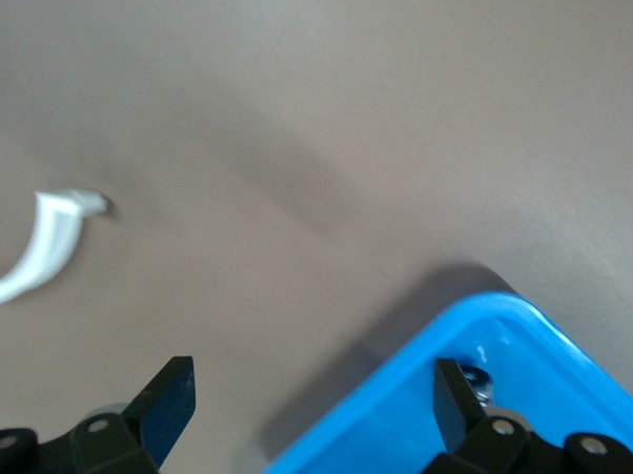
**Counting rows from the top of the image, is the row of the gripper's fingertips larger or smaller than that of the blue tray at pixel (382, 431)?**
Smaller

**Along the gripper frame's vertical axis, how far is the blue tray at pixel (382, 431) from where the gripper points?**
Down by 0.100m

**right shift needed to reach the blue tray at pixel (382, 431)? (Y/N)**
Y

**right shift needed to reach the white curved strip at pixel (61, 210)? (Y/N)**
N

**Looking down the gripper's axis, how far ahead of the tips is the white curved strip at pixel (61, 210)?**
About 0.094m

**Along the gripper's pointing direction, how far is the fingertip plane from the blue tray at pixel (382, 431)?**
About 0.125m

